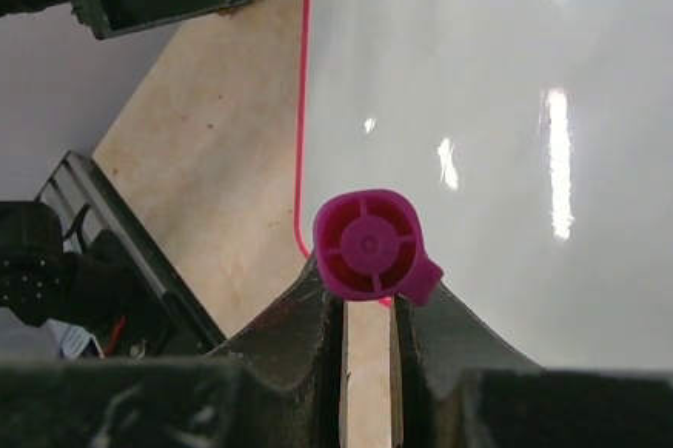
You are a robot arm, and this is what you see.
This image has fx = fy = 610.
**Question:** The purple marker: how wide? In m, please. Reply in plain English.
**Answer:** A grasp on the purple marker requires a jaw opening of about 0.018 m.

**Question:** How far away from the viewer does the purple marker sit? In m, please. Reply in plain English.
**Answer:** Measured from the camera, the purple marker is 0.097 m away.

